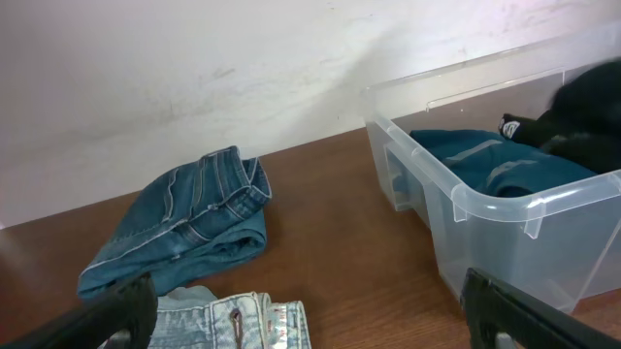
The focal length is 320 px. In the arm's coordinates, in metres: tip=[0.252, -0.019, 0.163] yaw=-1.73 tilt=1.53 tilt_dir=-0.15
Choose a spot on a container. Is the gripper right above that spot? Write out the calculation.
Container: pixel (538, 237)
Spot straight below the gripper: below the image
Gap right in the image ≈ 0.120 m
Gap up in the image ≈ 0.076 m
Image right, in the arm's axes = (cos(yaw), sin(yaw)) = (cos(-1.73), sin(-1.73)) = (-0.159, -0.987)
Image up, in the arm's axes = (-sin(yaw), cos(yaw)) = (0.987, -0.159)
Move = gap right × image right + gap up × image up = 0.120 × (-0.159, -0.987) + 0.076 × (0.987, -0.159) = (0.056, -0.131) m
Goal = tip + move = (0.252, -0.019) + (0.056, -0.131) = (0.308, -0.150) m
Distance to move = √(0.056² + (-0.131)²) = 0.142 m
Lined up (within 0.02 m)? 0.142 ≥ 0.02, so no
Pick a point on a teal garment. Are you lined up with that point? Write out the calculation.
Teal garment: pixel (503, 168)
Spot straight below the gripper: below the image
Gap right in the image ≈ 0.154 m
Gap up in the image ≈ 0.181 m
Image right, in the arm's axes = (cos(yaw), sin(yaw)) = (cos(-1.73), sin(-1.73)) = (-0.159, -0.987)
Image up, in the arm's axes = (-sin(yaw), cos(yaw)) = (0.987, -0.159)
Move = gap right × image right + gap up × image up = 0.154 × (-0.159, -0.987) + 0.181 × (0.987, -0.159) = (0.154, -0.181) m
Goal = tip + move = (0.252, -0.019) + (0.154, -0.181) = (0.406, -0.200) m
Distance to move = √(0.154² + (-0.181)²) = 0.238 m
Lined up (within 0.02 m)? 0.238 ≥ 0.02, so no
